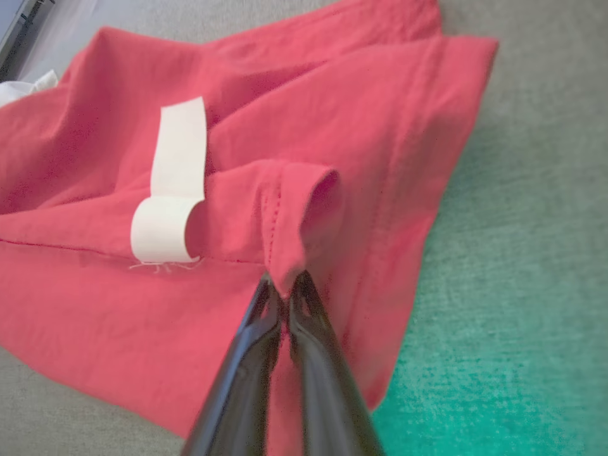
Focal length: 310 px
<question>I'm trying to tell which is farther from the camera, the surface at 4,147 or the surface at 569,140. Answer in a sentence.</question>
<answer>From the camera's viewpoint, the farther of the surface at 4,147 and the surface at 569,140 is the surface at 4,147.</answer>
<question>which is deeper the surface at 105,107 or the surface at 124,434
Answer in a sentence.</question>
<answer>Seen from the camera, of the surface at 105,107 and the surface at 124,434 the further one is the surface at 105,107.</answer>
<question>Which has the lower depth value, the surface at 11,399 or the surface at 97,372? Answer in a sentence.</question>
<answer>Comparing the surface at 11,399 with the surface at 97,372, the nearer to the camera is the surface at 97,372.</answer>
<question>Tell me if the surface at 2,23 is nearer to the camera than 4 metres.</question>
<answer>Yes</answer>
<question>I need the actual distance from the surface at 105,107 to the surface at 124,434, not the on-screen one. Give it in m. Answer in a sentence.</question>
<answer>The real-world distance between the surface at 105,107 and the surface at 124,434 is approximately 0.155 metres.</answer>
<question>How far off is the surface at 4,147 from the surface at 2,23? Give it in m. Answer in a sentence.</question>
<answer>Taking depth into account, the surface at 2,23 and the surface at 4,147 are 2.742 metres apart.</answer>
